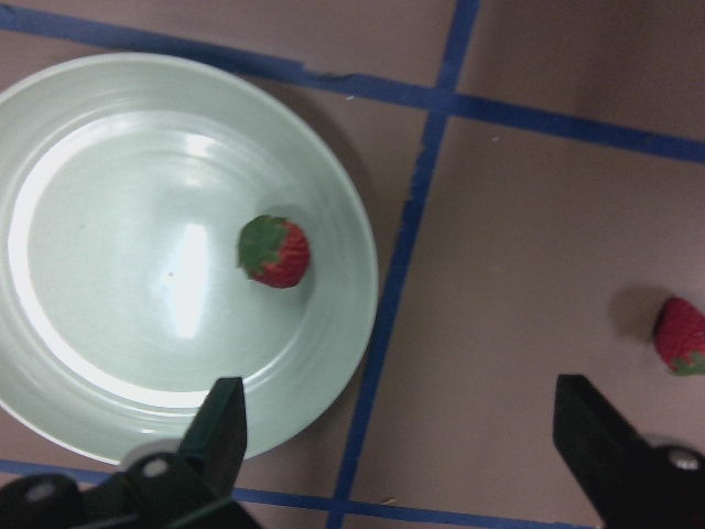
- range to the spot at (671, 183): 24.7 centimetres
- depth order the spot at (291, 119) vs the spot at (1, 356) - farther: The spot at (1, 356)
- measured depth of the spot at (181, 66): 20.1 centimetres
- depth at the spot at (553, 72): 22.7 centimetres
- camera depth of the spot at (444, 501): 31.2 centimetres
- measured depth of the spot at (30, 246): 23.8 centimetres
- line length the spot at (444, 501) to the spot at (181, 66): 27.6 centimetres
